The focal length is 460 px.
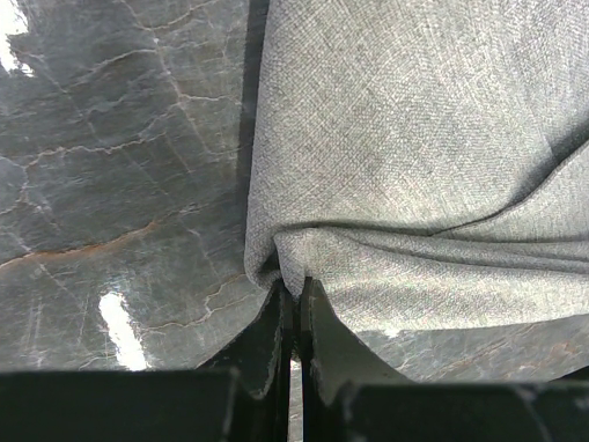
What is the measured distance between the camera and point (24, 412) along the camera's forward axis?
0.106ft

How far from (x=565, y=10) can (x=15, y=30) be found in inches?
5.78

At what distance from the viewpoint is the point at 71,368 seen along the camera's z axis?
14.7cm

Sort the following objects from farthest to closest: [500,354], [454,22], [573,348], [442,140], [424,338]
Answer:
[573,348]
[500,354]
[424,338]
[442,140]
[454,22]

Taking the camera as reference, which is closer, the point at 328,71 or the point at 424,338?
the point at 328,71

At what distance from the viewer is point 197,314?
15.3 centimetres

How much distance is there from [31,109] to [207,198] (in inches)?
1.89

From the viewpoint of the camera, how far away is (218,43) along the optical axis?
0.109 metres

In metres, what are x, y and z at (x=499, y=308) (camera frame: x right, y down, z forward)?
(0.086, 0.037, 0.188)

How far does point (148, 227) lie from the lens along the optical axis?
5.09 inches

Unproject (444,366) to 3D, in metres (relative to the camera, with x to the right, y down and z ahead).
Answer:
(0.078, 0.076, 0.232)

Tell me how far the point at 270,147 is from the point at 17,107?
0.060m

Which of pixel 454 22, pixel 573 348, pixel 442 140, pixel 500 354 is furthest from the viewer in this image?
pixel 573 348

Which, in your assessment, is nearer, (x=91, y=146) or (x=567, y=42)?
(x=91, y=146)

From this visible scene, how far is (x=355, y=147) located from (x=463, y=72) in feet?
0.129

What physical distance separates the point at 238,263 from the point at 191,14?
0.245ft

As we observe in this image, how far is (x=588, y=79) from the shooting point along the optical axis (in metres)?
0.154

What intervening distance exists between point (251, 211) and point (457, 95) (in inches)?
2.85

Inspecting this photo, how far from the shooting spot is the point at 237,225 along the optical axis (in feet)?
0.457

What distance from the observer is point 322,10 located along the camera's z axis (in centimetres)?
11.0

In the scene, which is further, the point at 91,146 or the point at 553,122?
the point at 553,122

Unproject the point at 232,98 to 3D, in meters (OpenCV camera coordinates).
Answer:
(-0.016, -0.031, 0.118)

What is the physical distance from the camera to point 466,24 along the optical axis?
0.126 meters
